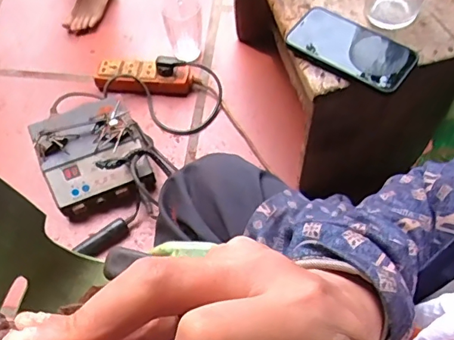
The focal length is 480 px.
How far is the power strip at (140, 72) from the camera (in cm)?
94.9
